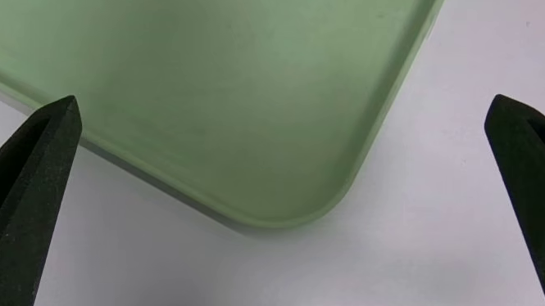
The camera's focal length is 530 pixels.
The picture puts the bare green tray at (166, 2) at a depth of 8.9 in.
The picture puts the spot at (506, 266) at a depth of 8.8 in.
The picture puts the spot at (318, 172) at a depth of 8.7 in.
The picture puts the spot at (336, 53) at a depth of 9.1 in.
